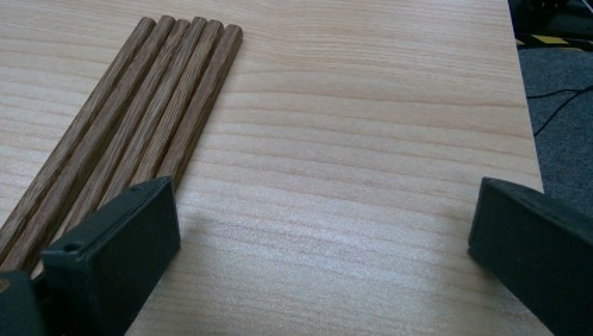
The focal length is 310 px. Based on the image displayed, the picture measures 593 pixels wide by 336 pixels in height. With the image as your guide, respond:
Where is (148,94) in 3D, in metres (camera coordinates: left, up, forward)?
(0.057, 0.028, 0.117)

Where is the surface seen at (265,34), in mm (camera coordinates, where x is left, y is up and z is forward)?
(14, 62, 140)

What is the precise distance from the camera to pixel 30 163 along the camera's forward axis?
111 millimetres

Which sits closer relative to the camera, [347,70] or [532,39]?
[347,70]

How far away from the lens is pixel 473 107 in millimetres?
121

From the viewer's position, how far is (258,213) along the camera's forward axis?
0.10 meters

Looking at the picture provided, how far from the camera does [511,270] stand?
0.07 m

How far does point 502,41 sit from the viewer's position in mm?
137

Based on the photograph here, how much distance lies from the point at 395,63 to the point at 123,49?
116mm

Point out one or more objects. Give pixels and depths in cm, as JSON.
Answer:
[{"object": "chopsticks", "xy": [139, 111], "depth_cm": 11.4}]

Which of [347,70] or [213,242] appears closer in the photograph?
[213,242]

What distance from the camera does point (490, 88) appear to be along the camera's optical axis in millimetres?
125

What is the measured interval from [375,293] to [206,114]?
86 mm

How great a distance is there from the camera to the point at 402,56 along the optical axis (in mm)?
133

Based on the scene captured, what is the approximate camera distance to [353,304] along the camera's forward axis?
0.293ft

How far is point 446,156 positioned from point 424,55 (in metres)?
0.05

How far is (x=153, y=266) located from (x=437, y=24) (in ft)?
0.50

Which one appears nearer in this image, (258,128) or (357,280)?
(357,280)
